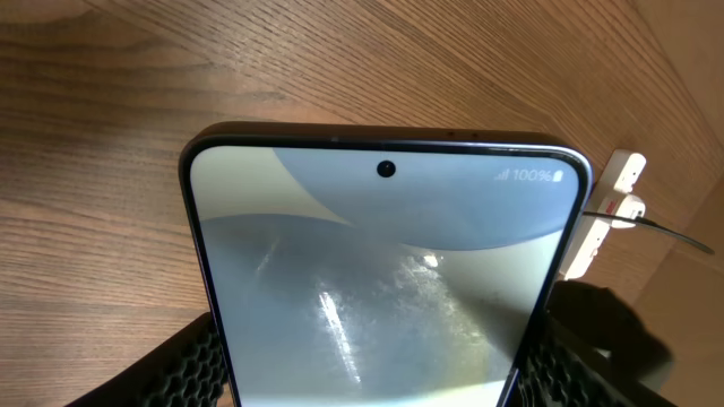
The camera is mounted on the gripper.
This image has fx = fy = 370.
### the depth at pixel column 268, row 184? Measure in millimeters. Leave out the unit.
65

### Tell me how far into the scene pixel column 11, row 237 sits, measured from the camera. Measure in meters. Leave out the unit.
0.225

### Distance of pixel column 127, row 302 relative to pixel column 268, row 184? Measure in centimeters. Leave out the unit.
27.7

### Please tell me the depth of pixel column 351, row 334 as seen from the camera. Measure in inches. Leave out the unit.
3.3

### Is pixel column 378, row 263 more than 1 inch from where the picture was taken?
Yes.

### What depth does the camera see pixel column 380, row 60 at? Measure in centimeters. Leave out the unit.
29.5

